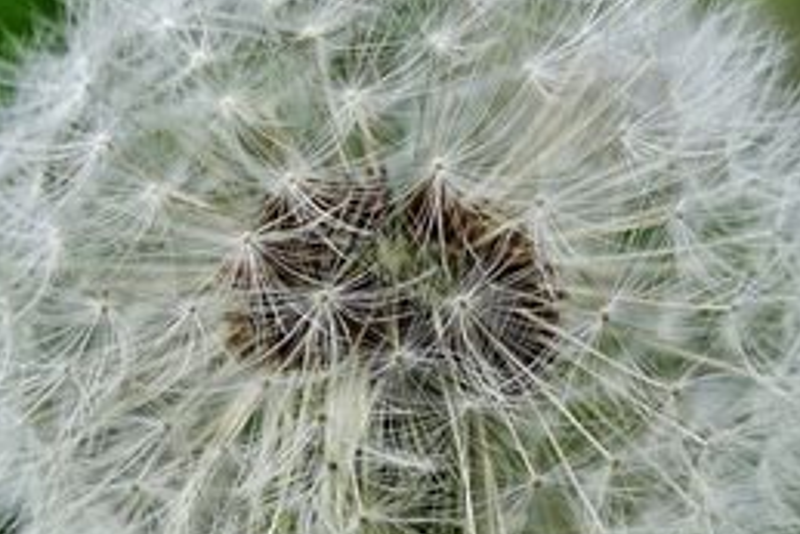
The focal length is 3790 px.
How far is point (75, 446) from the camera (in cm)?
17.7
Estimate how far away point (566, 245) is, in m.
0.175
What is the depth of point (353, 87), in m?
0.176
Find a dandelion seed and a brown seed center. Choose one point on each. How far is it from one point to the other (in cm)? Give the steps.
Dandelion seed: pixel (403, 297), depth ≈ 17.2 cm
Brown seed center: pixel (393, 285), depth ≈ 17.1 cm
Gap across the image ≈ 0.1 cm
Depth gap = 17.2 - 17.1 = 0.1 cm
Straight-line distance = √(gap across the image² + depth gap²) = √(0.1² + 0.1²) = 0.1 cm
